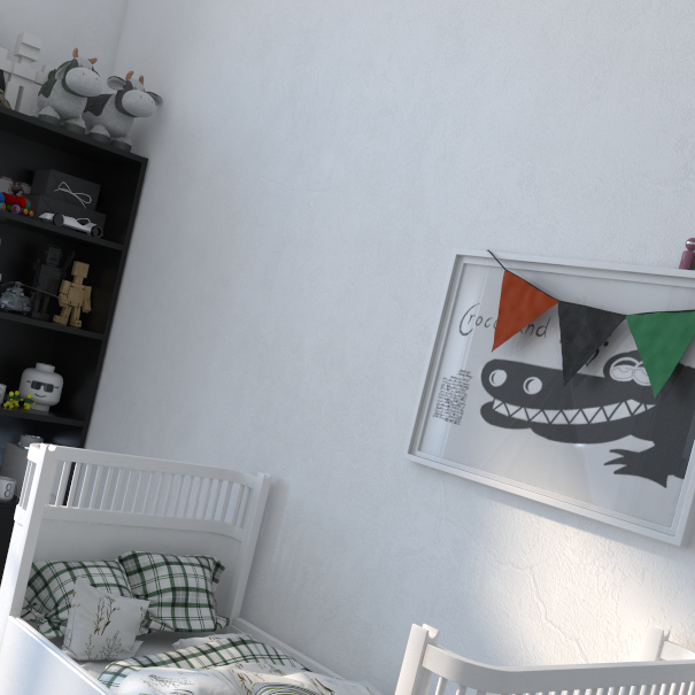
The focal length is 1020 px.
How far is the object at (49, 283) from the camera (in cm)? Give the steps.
Opposite edges: (59, 248), (32, 317)
Physical span ≈ 25.5 cm
Span in pixels = sqrt((59 - 32)^2 + (317 - 248)^2) = 74 px
Distance = focal length * physical span / span in pixels = 1020 * 25.5 / 74 = 351.5 cm
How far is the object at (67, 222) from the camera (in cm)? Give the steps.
Opposite edges: (40, 214), (102, 233)
Physical span ≈ 21.5 cm
Span in pixels = sqrt((102 - 40)^2 + (233 - 214)^2) = 65 px
Distance = focal length * physical span / span in pixels = 1020 * 21.5 / 65 = 337.4 cm
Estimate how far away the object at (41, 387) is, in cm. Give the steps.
Opposite edges: (40, 362), (41, 412)
Physical span ≈ 16.9 cm
Span in pixels = sqrt((41 - 40)^2 + (412 - 362)^2) = 50 px
Distance = focal length * physical span / span in pixels = 1020 * 16.9 / 50 = 344.8 cm
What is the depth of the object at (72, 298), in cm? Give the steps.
Opposite edges: (82, 261), (70, 326)
Physical span ≈ 22.4 cm
Span in pixels = sqrt((82 - 70)^2 + (326 - 261)^2) = 66 px
Distance = focal length * physical span / span in pixels = 1020 * 22.4 / 66 = 346.2 cm
